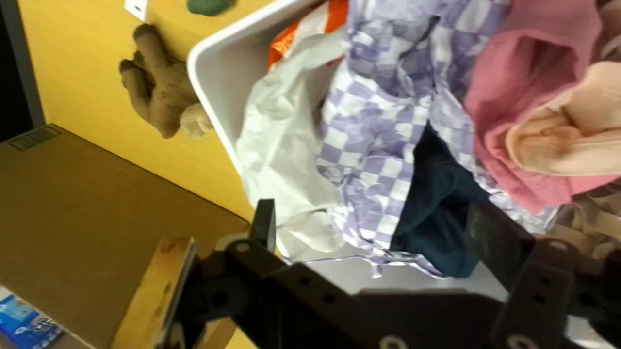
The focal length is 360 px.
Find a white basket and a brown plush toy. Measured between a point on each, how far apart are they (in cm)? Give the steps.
White basket: pixel (225, 72), depth ≈ 29.4 cm
Brown plush toy: pixel (167, 94), depth ≈ 43.5 cm
Difference across the image ≈ 10.5 cm
Depth difference = 43.5 - 29.4 = 14.1 cm
Distance = √(difference across the image² + depth difference²) = √(10.5² + 14.1²) = 17.6 cm
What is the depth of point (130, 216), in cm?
54.8
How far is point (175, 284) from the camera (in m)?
0.10
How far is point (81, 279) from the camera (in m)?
0.45
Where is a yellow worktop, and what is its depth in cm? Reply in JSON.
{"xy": [73, 54], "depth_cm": 57.0}
